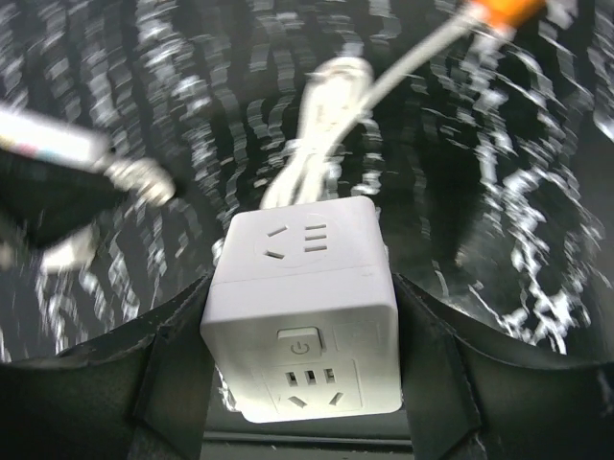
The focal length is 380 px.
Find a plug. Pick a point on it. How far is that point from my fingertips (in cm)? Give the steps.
Where the fingertips would meet: at (306, 283), depth ≈ 14.9 cm
Plug: at (299, 326), depth ≈ 10.7 cm
Forward = object depth - fingertip depth = 10.7 - 14.9 = -4.2 cm
Right of the fingertips ≈ -0.1 cm
Down from the fingertips ≈ 0.7 cm
Total distance = sqrt(forward^2 + right^2 + down^2) = sqrt((-4.2)^2 + (-0.1)^2 + 0.7^2) = 4.3 cm
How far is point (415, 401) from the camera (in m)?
0.111
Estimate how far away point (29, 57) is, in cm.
50.6
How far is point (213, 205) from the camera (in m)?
0.429
